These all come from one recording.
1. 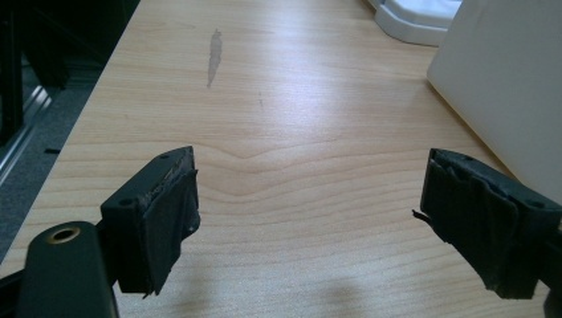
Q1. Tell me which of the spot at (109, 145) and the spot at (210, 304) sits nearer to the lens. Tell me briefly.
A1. The spot at (210, 304).

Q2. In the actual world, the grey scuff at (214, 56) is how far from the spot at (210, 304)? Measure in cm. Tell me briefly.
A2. Estimated: 24.3 cm.

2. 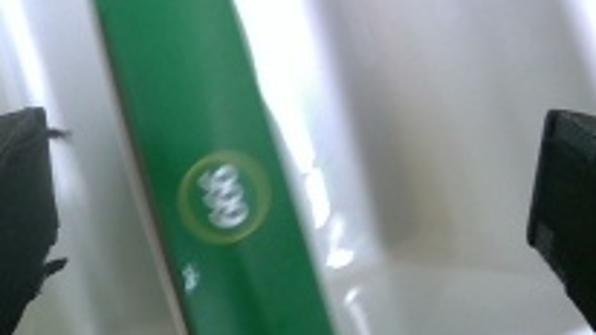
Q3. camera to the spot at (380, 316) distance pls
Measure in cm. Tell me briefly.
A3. 26.1 cm.

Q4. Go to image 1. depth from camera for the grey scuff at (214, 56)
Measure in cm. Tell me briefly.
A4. 30.1 cm from the camera.

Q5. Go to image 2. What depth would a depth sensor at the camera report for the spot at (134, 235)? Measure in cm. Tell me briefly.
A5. Approximately 25.2 cm.

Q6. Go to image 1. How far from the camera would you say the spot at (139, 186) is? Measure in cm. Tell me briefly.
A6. About 7.3 cm from the camera.

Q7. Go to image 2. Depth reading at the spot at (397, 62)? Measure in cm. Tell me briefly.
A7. It's about 26.2 cm away.

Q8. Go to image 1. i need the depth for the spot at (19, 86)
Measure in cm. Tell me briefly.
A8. 100.0 cm from the camera.

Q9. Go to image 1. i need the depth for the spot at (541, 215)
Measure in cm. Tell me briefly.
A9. That's 6.6 cm.

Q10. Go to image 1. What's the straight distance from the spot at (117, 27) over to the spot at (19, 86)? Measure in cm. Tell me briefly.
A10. My estimate is 44.0 cm.

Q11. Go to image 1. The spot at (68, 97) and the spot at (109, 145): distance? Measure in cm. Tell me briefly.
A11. ~128.3 cm

